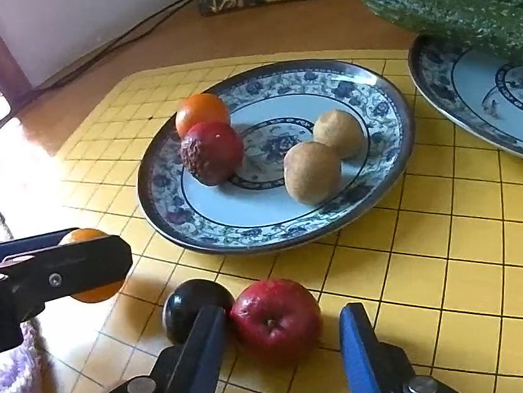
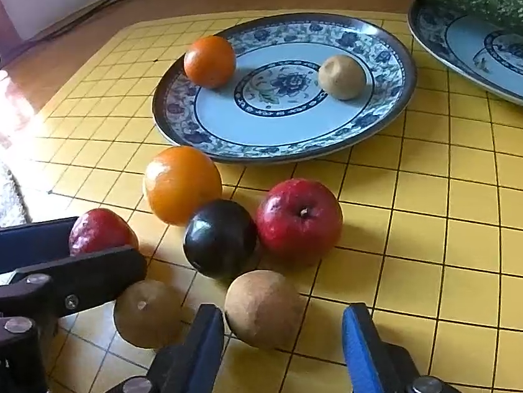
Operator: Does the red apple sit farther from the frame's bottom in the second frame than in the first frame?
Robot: Yes
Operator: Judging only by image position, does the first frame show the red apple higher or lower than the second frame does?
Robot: Lower
